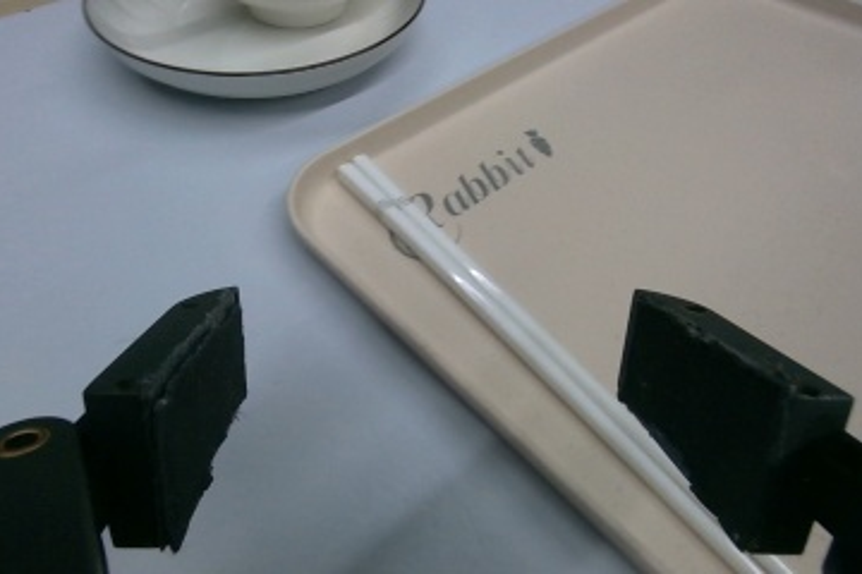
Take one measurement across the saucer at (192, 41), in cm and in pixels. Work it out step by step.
Real size ≈ 13.1 cm
Edge pixels: (111, 49), (393, 49)
Size in the image = 393 − 111 = 282 px
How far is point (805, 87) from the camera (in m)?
0.289
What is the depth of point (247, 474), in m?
0.155
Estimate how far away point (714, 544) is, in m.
0.145
